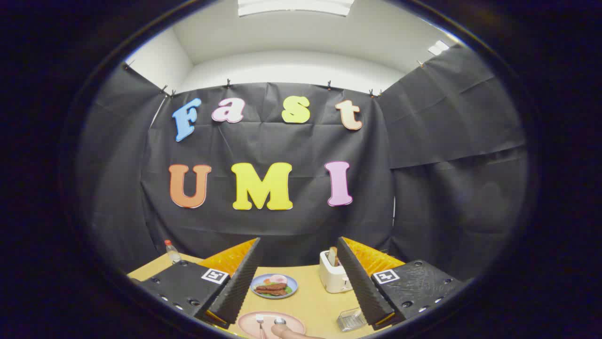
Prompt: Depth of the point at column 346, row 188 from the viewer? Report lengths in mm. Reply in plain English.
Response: From the lens, the point at column 346, row 188 is about 874 mm away.

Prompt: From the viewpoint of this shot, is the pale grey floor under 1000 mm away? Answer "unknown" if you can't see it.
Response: unknown

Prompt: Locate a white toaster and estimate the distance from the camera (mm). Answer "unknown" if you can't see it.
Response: column 333, row 272, 407 mm

